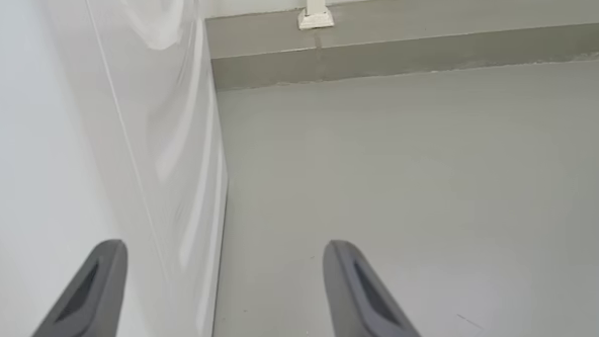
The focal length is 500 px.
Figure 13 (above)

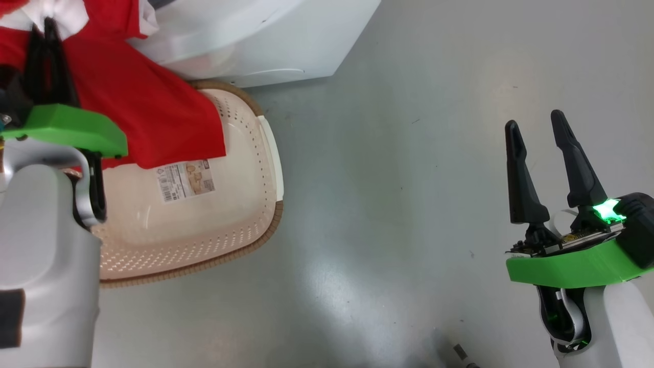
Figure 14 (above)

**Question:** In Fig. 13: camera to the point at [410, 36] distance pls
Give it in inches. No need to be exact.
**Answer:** 41 in

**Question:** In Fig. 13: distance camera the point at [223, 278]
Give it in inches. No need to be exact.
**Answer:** 24 in

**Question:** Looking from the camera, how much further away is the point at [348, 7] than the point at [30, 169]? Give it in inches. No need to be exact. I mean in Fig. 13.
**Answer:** 38 in

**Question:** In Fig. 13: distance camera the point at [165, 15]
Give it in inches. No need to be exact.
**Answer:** 16 in

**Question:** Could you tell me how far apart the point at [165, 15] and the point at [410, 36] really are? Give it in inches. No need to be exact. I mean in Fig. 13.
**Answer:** 28 in

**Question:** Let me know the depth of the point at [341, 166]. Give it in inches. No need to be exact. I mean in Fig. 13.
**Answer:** 32 in

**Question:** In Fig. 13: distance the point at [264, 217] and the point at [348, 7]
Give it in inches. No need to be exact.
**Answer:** 26 in

